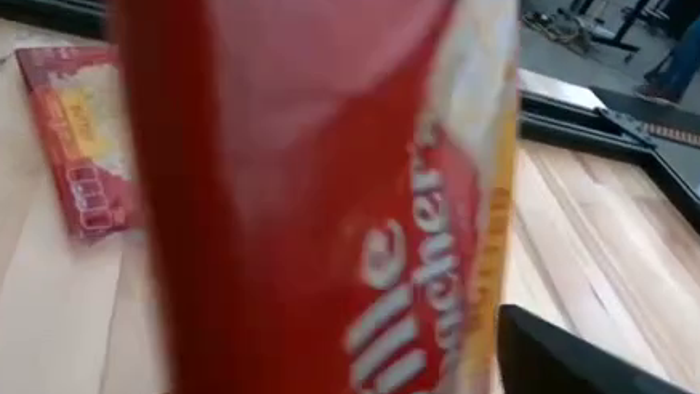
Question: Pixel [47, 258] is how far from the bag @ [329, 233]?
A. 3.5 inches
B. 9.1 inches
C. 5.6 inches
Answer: B

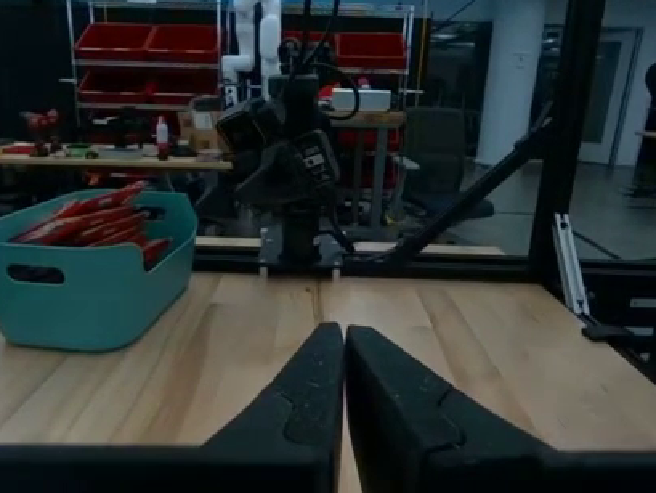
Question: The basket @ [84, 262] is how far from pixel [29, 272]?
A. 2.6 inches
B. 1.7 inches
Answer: A

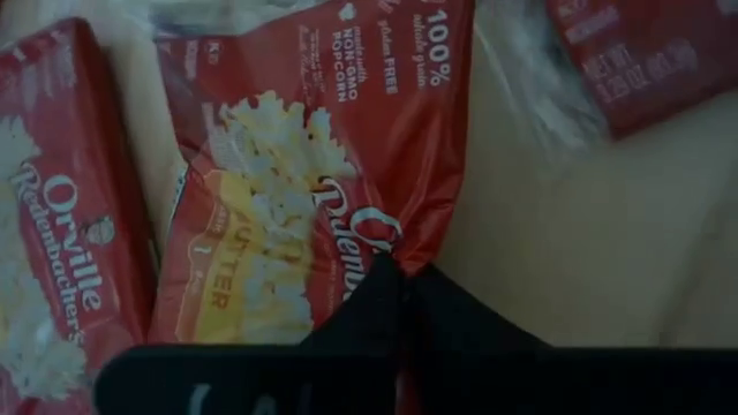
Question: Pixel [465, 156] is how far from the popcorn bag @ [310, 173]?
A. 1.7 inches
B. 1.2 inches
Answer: A

